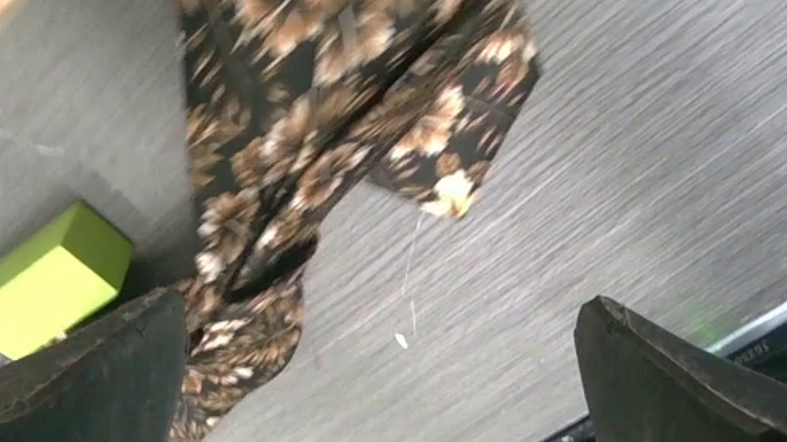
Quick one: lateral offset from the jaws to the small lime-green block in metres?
From here, 0.103 m left.

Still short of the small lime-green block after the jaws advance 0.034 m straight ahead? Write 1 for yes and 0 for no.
1

